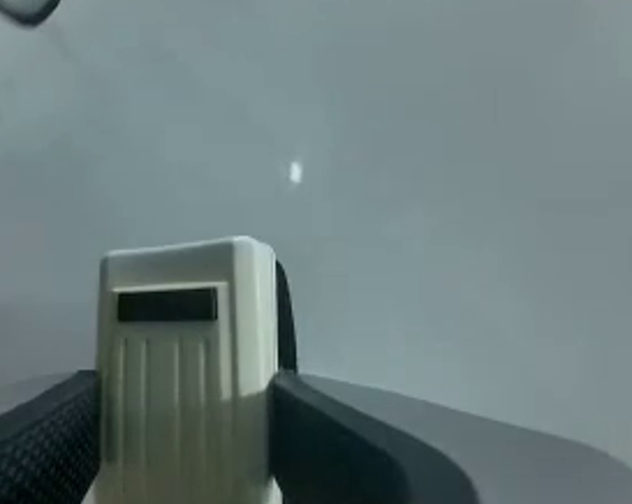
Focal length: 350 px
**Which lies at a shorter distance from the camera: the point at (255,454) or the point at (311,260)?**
point at (255,454)

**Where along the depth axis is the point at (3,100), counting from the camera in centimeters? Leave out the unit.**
18.7

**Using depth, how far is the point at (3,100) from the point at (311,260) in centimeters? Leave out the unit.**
27.2

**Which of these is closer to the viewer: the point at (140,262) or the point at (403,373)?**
point at (140,262)

